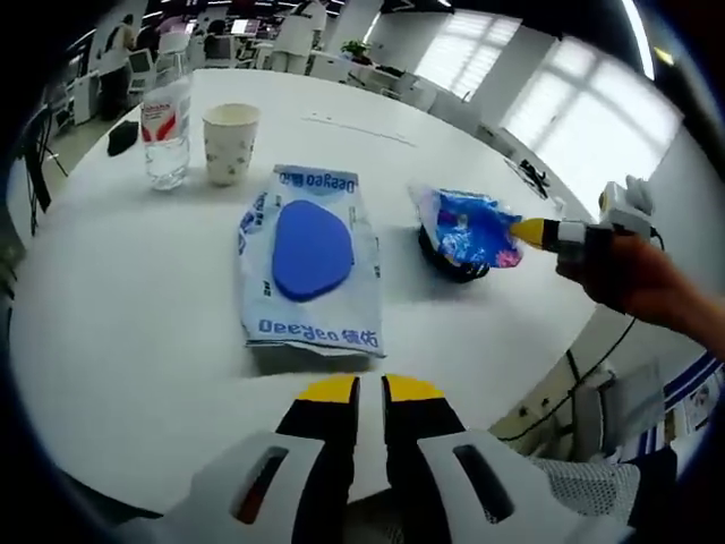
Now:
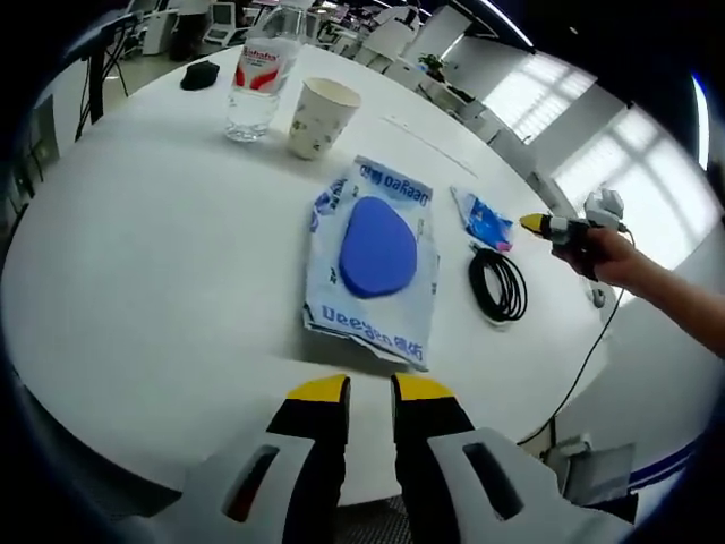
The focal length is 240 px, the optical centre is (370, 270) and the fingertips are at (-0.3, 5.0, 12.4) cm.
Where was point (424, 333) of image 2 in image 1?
[375, 319]
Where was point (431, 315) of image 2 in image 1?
[379, 299]
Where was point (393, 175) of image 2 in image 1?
[314, 172]
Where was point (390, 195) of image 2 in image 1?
[314, 193]
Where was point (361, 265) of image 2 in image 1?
[295, 271]
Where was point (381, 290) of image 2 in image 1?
[319, 289]
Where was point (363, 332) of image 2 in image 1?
[302, 335]
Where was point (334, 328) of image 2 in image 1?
[271, 338]
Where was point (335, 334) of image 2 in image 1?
[272, 344]
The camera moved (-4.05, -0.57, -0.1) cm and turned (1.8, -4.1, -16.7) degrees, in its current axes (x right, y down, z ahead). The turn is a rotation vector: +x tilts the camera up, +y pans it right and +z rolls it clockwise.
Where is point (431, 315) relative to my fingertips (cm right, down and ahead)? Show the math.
In image 1: (379, 299)
Lens distortion: small
Corrected for the turn = (379, 299) rotated by (-1.8, 4.1, 16.7) degrees = (386, 311)
Parallax in x = 386 − 431 = -45 px
Pixels from centre = 386 − 370 = 16 px
Depth = (focal length × move right − pixels from centre × move ahead) ÷ parallax = (240 × (-4.05) − 16 × (-0.1)) ÷ (-45) = (-972 − (-1.6)) ÷ (-45) = -970.4 ÷ (-45) = 21.6 cm
Right of the camera ≈ 5.6 cm
Down from the camera ≈ 4.2 cm
Offset = (right, down, depth) − fingertips = (5.6, 4.2, 21.6) − (-0.3, 5.0, 12.4) = (5.9, -0.8, 9.2) cm
Between the fingers? no
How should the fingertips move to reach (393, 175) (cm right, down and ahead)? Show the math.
In image 1: (314, 172)
Lens distortion: too large to triangulate
Depth ≈ 26.1 cm
Right of the camera ≈ 2.6 cm
Down from the camera ≈ -11.1 cm
Offset = (right, down, depth) − fingertips = (2.6, -11.1, 26.1) − (-0.3, 5.0, 12.4) = (2.9, -16.1, 13.7) cm
Between the fingers? no
